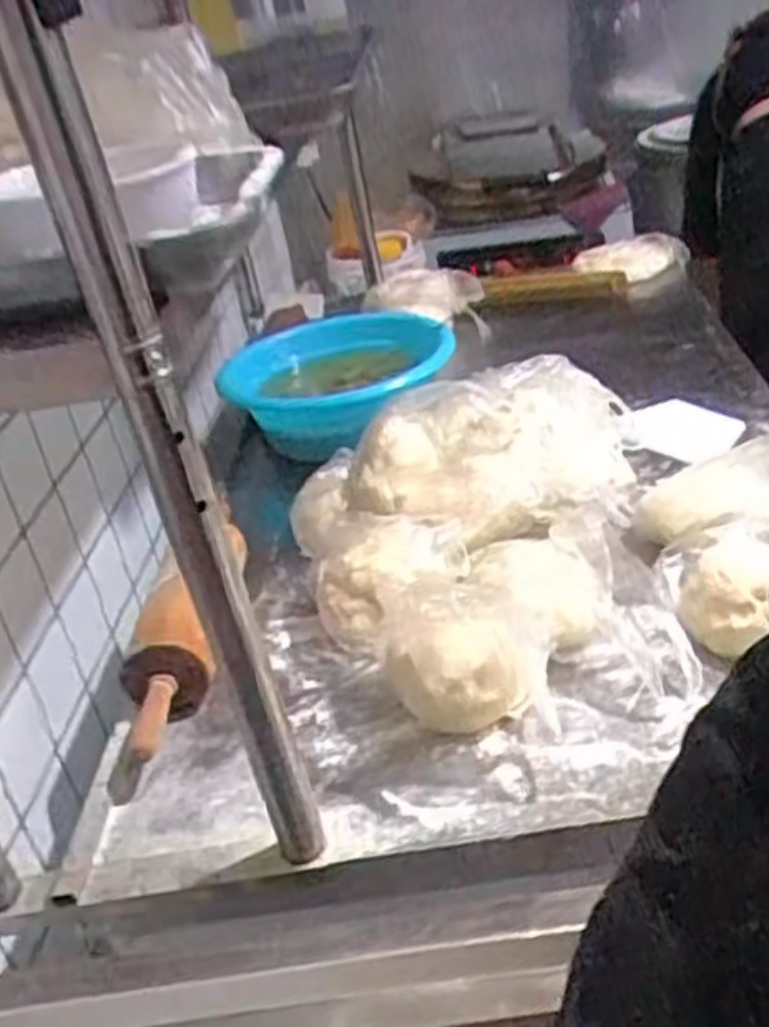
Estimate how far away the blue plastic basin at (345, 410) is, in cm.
154.5
